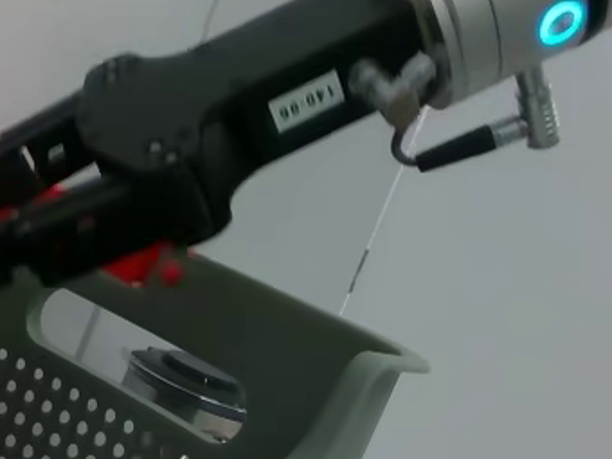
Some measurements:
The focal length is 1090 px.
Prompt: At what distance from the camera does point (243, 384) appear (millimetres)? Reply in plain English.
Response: The depth of point (243, 384) is 403 millimetres.

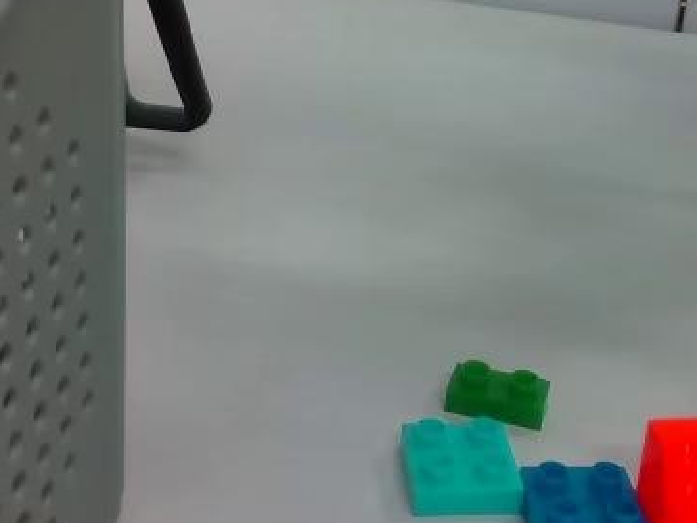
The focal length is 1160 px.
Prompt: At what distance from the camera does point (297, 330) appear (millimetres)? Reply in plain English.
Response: The depth of point (297, 330) is 418 millimetres.

